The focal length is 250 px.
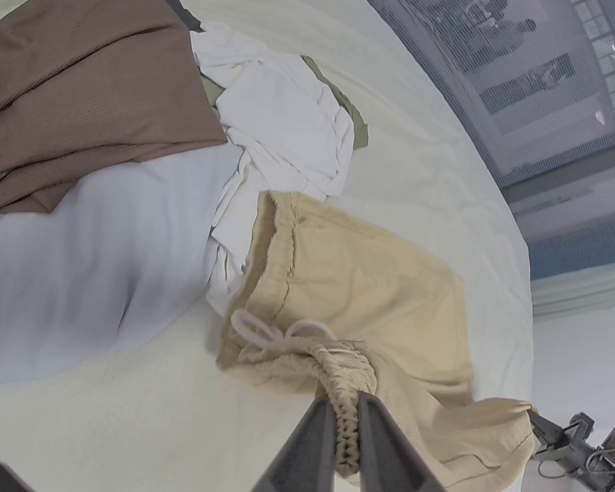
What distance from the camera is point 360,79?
43.9cm

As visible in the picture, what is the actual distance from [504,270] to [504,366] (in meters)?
0.302

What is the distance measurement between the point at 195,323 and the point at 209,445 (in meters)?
0.106

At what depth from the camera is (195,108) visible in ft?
0.694

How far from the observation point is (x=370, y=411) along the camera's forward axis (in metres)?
0.070

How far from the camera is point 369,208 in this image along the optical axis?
0.352m

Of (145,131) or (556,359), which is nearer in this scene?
(145,131)

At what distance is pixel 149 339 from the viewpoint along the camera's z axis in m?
0.175

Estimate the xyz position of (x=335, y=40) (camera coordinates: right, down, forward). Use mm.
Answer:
(45, -424, 437)

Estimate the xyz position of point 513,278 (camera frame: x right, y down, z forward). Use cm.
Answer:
(72.2, 10.7, 70.5)

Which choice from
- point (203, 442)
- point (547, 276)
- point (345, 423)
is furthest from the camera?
point (547, 276)

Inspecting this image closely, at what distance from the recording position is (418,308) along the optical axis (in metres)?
0.331

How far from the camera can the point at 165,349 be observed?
0.184 metres

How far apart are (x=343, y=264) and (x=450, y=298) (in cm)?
25.9

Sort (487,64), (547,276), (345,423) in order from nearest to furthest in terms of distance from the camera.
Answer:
(345,423) < (487,64) < (547,276)

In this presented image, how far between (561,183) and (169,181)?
54.38 inches

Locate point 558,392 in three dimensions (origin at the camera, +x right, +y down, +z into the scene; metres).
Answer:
(1.244, 0.734, 0.758)

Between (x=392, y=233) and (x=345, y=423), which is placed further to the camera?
(x=392, y=233)

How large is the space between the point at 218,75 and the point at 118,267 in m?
0.218

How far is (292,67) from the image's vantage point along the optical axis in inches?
11.88

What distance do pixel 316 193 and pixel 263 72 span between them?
160 mm

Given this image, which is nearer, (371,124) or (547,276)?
(371,124)

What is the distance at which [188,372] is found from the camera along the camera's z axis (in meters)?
0.187
